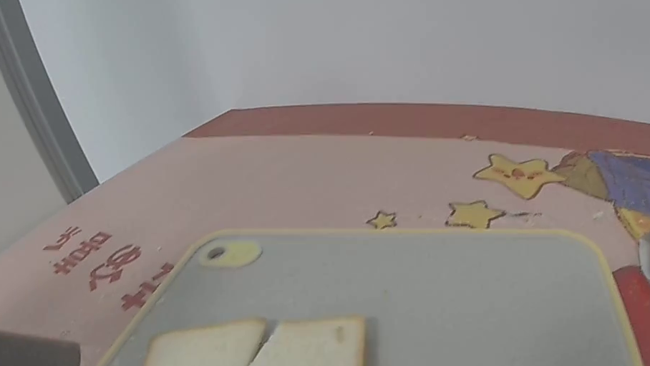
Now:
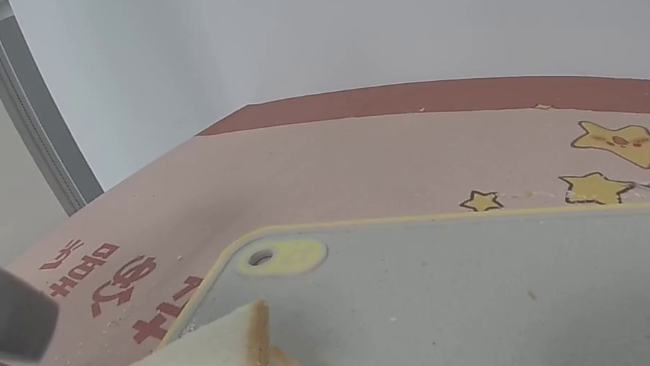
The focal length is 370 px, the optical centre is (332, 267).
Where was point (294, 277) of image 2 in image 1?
[236, 269]
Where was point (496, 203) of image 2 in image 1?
[392, 223]
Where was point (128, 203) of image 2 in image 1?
[119, 197]
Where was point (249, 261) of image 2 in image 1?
[207, 255]
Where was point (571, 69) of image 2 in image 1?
[510, 100]
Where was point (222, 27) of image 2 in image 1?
[212, 37]
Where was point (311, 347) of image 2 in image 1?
[238, 316]
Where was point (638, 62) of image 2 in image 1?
[570, 97]
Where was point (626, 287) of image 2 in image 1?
[456, 291]
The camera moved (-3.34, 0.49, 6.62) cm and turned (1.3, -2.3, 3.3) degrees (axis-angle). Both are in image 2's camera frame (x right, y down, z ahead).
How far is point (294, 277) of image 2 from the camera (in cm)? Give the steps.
In image 1: (236, 269)
Lens distortion: small
Corrected for the turn = (236, 269) rotated by (-1.3, 2.3, -3.3) degrees = (252, 282)
Disparity in x = 252 - 294 = -42 px
Pixels from centre = 252 - 332 = -80 px
Depth = (focal length * move right - pixels from centre * move ahead) / disparity = (370 * (-3.34) - (-80) * 6.62) / (-42) = (-1235.8 - (-529.6)) / (-42) = -706.2 / (-42) = 16.8 cm
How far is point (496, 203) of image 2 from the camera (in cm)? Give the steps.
In image 1: (392, 223)
Lens distortion: too large to triangulate
Depth by eye: about 17.1 cm
